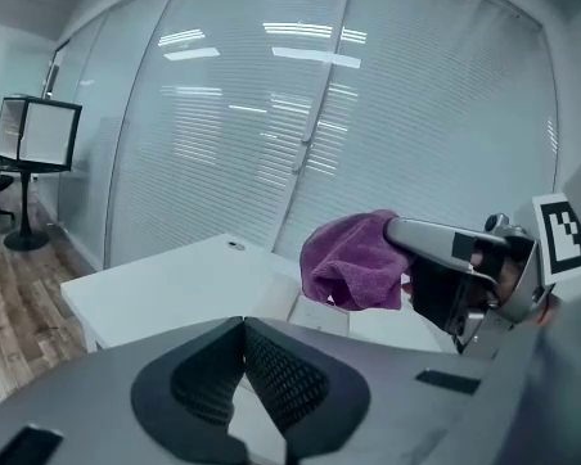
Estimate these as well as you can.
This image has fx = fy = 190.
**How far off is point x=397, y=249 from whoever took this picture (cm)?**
17.4

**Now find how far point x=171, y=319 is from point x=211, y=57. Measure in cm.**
105.9

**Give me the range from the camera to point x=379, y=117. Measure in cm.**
62.3

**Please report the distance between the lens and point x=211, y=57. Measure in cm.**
66.0

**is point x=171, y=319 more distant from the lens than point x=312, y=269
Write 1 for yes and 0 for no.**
1

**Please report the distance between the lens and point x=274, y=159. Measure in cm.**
69.9

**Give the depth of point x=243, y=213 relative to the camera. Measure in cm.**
75.5

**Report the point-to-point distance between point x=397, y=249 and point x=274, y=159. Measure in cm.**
61.7

